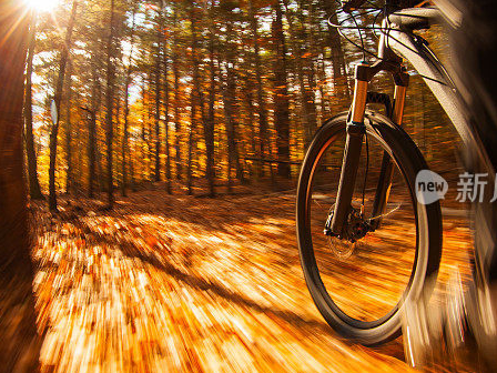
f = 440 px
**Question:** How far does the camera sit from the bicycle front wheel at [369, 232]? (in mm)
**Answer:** Around 1350mm.

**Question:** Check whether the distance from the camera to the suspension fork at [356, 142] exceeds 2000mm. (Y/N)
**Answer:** N.

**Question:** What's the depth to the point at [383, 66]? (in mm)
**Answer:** The camera is 1155mm from the point at [383, 66].

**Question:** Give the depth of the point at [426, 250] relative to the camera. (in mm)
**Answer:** About 957mm from the camera.

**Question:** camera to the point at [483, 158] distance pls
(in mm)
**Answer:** Roughly 879mm.

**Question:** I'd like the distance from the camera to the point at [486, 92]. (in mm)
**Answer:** Depth: 877mm.

